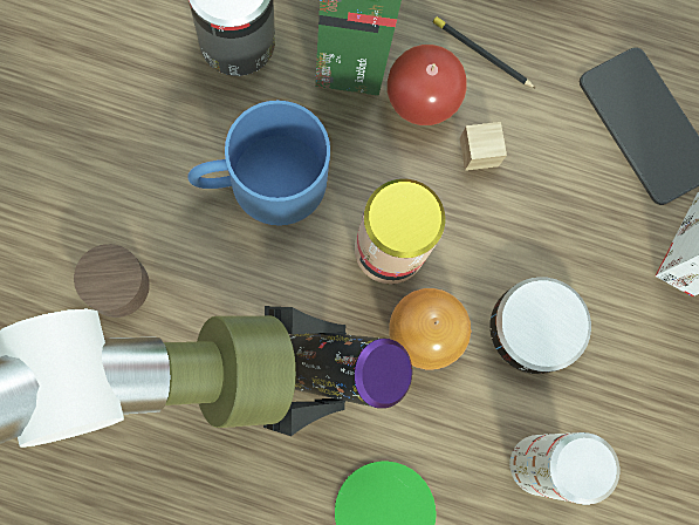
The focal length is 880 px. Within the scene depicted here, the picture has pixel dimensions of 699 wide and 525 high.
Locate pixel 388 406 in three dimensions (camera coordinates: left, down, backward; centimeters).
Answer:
(-2.9, 10.9, -66.2)

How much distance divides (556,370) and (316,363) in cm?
24.5

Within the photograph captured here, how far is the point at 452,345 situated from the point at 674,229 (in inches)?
10.31

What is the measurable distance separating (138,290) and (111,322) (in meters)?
0.057

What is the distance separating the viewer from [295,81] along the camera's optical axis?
85.5 centimetres

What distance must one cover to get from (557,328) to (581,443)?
0.142 metres

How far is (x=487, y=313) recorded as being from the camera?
0.819 m

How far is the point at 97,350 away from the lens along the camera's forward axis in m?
0.586

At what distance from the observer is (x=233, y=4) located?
74.9 centimetres

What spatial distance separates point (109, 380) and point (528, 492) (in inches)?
15.62

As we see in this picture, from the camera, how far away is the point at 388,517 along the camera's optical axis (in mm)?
771

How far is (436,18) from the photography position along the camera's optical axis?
2.854 feet

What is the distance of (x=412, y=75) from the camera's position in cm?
79.4

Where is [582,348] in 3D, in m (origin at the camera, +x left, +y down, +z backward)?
(-0.206, 0.076, -0.783)

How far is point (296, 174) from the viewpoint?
2.728 feet

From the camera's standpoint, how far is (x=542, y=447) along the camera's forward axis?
2.305 feet

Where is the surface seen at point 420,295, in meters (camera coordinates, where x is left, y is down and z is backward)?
(-0.062, 0.029, -0.762)
